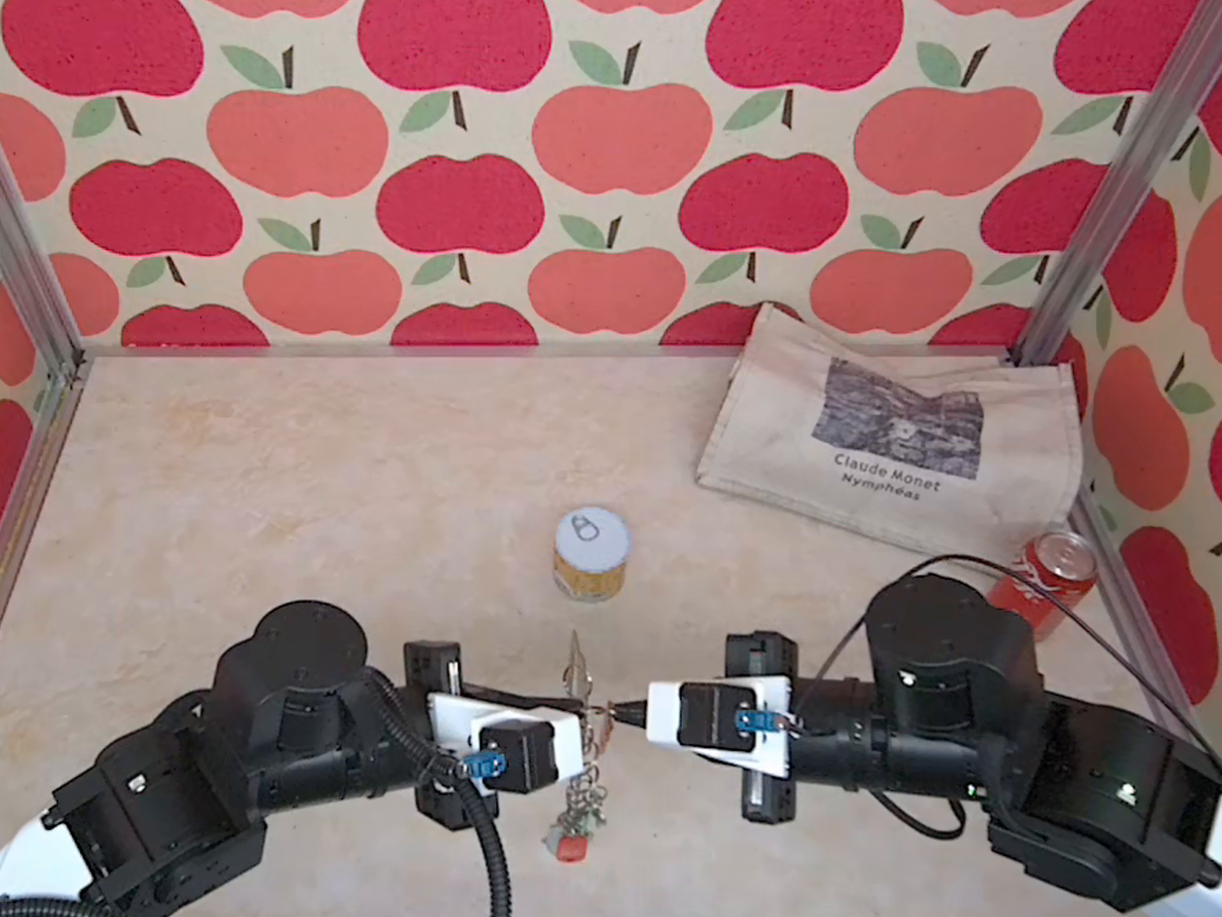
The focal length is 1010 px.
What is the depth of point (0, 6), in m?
0.958
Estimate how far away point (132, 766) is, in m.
0.503
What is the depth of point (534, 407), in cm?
119.4
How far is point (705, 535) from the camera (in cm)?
107.5
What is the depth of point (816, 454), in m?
1.054
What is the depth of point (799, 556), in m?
1.052
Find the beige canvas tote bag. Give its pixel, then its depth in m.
(957, 459), 1.021 m
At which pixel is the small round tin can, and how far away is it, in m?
(592, 548), 0.994 m
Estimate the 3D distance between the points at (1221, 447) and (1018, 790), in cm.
65.3
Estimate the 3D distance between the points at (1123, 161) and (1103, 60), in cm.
11.6
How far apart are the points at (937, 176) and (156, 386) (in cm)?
92.1
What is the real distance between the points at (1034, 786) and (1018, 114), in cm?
79.5
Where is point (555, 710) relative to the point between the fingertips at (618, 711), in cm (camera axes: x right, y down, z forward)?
-4.4, -2.3, -8.5
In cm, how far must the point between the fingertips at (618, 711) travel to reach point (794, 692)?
11.3
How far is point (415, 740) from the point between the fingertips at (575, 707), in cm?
11.9
